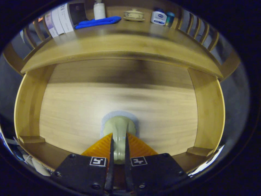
**Is it point (156,142) or point (110,69) that's closer to the camera? Tell me briefly.**
point (156,142)

**What's the spatial distance between point (100,94) and point (156,142)? I need it in millimeters. Answer in a sentence.**
I'd say 176 millimeters.

**How far away from the viewer does point (92,43) sit? I need it in millimeters. Tell me briefly.**
106 millimeters from the camera.

**What's the depth to point (177,103)? I need it in millimeters. Tell me briefly.**
Roughly 196 millimeters.

**What's the z-distance of point (59,138) from the camera? I need it in millimeters. Tell me briefly.**
Depth: 138 millimeters.

**50 millimeters: is point (147,147) farther than that from the camera?**
yep

**need distance point (147,147) to point (92,43)
I need it in millimeters. Tell me briefly.**
Roughly 193 millimeters in a straight line.

**What's the z-distance of point (100,94) from the camera? I need it in millimeters. Answer in a sentence.**
The camera is 190 millimeters from point (100,94).

